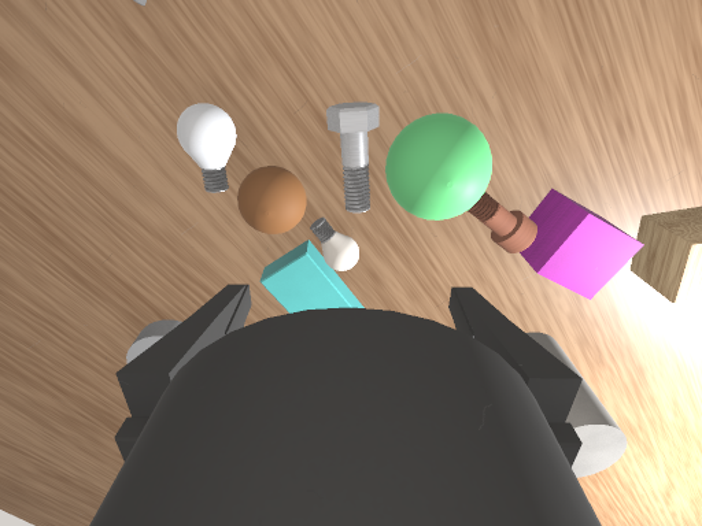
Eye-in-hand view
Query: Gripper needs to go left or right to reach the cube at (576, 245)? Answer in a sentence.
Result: In this image, the cube at (576, 245) sits on the gripper's right.
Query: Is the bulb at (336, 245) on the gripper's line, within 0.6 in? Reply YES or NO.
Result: NO
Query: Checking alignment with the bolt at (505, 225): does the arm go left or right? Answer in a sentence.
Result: The side of the gripper that the bolt at (505, 225) is on is the right.
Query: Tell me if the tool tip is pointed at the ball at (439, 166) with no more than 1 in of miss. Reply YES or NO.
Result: NO
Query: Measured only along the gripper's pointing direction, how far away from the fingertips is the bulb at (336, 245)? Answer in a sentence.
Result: In the gripper's forward direction, the gap from the tips to the bulb at (336, 245) measures 4.1 in.
